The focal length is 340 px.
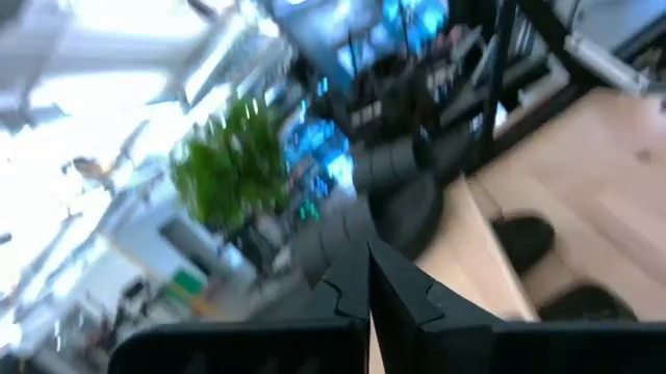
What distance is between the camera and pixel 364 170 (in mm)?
393

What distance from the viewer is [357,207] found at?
31.6 centimetres

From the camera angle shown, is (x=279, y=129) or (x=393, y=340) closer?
(x=393, y=340)

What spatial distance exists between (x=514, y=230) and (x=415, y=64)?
290mm

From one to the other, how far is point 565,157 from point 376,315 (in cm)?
55.6

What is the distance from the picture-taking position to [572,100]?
626mm

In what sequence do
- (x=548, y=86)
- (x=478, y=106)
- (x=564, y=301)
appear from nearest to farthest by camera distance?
(x=564, y=301)
(x=548, y=86)
(x=478, y=106)

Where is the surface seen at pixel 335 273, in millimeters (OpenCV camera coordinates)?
(0, 19, 79)

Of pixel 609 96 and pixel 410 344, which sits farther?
pixel 609 96

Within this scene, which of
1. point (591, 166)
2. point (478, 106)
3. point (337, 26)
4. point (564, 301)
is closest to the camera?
point (564, 301)

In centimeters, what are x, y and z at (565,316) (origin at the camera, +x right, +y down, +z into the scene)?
(20.7, 11.4, 30.1)

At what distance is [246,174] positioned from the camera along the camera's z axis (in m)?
0.559

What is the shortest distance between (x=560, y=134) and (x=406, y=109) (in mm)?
301

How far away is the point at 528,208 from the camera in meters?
0.485

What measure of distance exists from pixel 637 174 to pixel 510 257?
0.176m

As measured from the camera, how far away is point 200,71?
420.1cm

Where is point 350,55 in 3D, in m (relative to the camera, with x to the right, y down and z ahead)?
(0.052, -0.487, 1.211)

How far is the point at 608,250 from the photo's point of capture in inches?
13.27

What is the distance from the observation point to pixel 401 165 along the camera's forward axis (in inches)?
14.56

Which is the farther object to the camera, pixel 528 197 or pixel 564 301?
pixel 528 197

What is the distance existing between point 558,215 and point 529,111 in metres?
0.359

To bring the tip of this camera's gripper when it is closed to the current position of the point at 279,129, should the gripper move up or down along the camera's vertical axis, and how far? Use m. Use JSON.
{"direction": "up", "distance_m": 0.127}

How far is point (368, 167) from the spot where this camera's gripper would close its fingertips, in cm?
28.7

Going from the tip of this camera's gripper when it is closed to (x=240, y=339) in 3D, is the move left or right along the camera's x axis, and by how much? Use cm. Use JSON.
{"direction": "left", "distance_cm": 2.0}

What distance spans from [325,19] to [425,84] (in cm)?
85.9

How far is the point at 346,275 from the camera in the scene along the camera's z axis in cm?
7.7

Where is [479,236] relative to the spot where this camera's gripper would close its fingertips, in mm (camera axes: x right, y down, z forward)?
(100, 16, 147)
